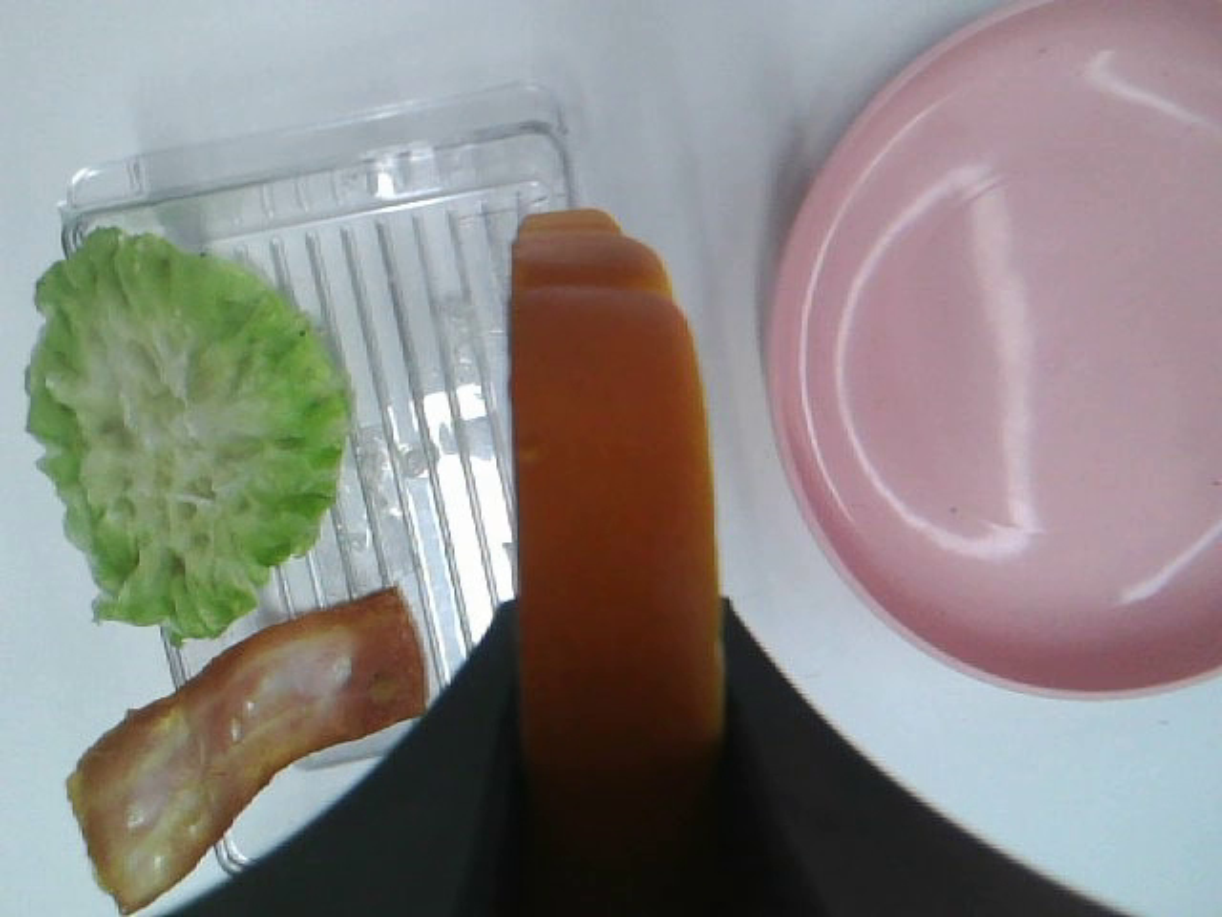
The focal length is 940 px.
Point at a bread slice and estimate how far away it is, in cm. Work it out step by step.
Location: (610, 459)
Edges: (519, 565), (717, 560)
Size in pixels = √((717 − 519)² + (565 − 560)²) = 198 px
Actual size ≈ 1.8 cm
Depth = focal length × actual size ÷ size in pixels = 940 × 1.8 ÷ 198 = 8.5 cm
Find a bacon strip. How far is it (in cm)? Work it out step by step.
Location: (237, 736)
Edges: (86, 846), (411, 618)
Size in pixels = √((411 − 86)² + (846 − 618)²) = 397 px
Actual size ≈ 10.7 cm
Depth = focal length × actual size ÷ size in pixels = 940 × 10.7 ÷ 397 = 25.3 cm
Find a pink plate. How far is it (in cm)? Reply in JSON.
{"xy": [993, 383], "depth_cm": 30.5}
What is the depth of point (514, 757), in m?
0.08
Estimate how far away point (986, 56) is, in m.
0.28
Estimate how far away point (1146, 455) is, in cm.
30.9
